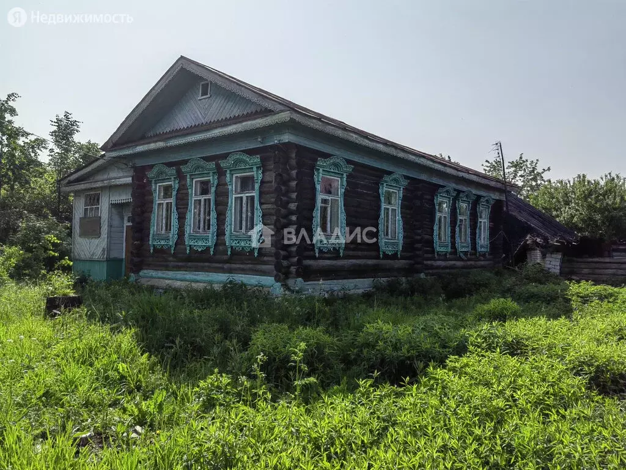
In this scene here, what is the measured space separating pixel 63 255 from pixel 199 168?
9644 mm

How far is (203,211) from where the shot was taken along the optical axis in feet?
33.5

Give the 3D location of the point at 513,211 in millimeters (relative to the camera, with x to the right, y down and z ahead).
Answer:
(8224, -964, 17328)

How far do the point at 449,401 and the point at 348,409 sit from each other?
32.1 inches

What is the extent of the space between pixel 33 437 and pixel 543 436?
374 cm

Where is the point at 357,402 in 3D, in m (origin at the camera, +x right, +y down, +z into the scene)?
(0.39, 1.47, 3.72)

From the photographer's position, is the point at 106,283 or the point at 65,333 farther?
the point at 106,283

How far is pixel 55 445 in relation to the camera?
9.95 feet

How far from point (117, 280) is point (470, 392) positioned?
1040cm

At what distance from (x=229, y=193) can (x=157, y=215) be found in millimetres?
2914

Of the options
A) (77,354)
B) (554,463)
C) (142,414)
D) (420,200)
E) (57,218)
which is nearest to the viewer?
(554,463)

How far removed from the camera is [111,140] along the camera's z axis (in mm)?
11422

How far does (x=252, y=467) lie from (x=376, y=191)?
8.90 meters

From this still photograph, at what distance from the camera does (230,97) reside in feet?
32.2

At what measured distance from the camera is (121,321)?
621 cm

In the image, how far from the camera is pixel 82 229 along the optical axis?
1449cm

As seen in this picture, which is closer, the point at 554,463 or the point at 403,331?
the point at 554,463

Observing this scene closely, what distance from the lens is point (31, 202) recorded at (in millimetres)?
20109

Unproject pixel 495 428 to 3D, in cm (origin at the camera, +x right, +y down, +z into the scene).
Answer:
(134, 142, 310)

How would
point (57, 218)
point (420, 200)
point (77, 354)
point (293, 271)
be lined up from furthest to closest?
point (57, 218), point (420, 200), point (293, 271), point (77, 354)

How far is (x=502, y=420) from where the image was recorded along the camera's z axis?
3248 mm

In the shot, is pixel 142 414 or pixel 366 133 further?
pixel 366 133

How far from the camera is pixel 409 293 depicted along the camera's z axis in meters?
10.6
